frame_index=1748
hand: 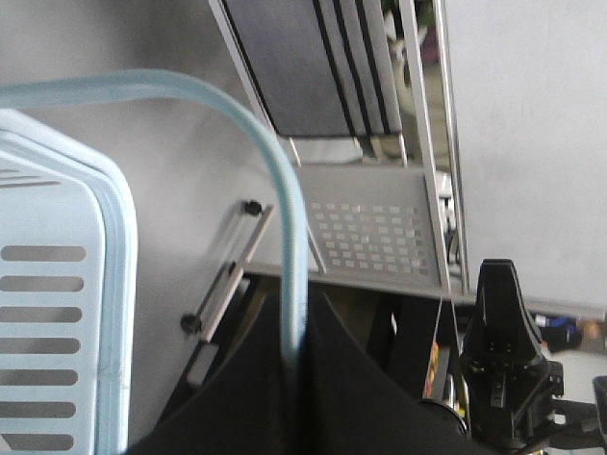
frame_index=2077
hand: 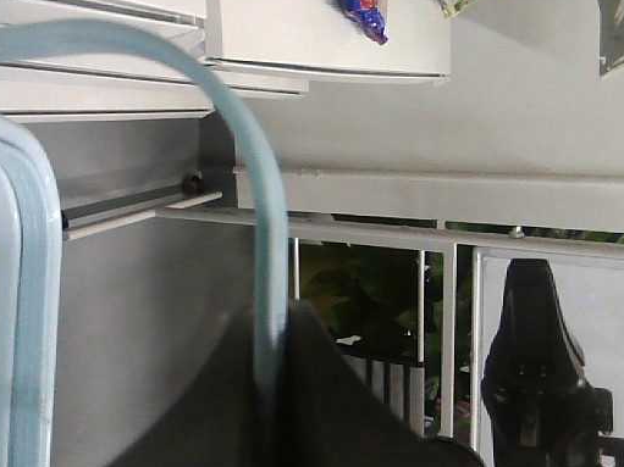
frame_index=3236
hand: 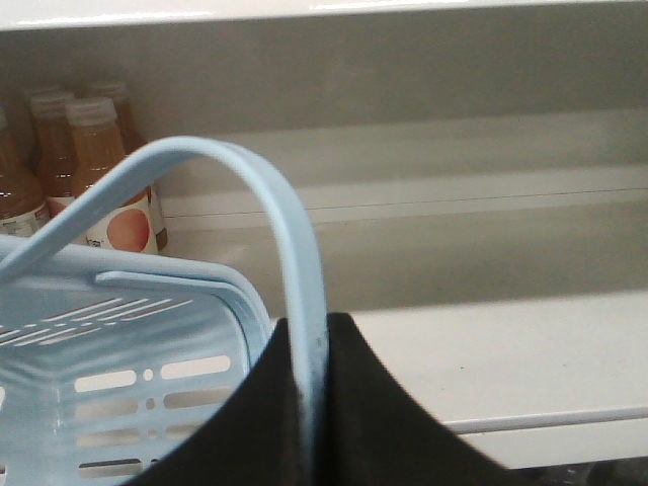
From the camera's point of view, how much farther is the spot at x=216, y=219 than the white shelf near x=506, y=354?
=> 8.9 inches
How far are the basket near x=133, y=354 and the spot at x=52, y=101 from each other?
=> 10.5 inches
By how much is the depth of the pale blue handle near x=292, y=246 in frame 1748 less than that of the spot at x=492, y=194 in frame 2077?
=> 48.7 inches
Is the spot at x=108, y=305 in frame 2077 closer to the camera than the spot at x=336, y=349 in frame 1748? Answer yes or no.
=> no
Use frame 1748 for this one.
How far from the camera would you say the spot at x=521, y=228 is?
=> 38.9 inches
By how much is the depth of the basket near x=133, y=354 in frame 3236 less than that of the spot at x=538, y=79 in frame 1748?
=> 17.3 inches
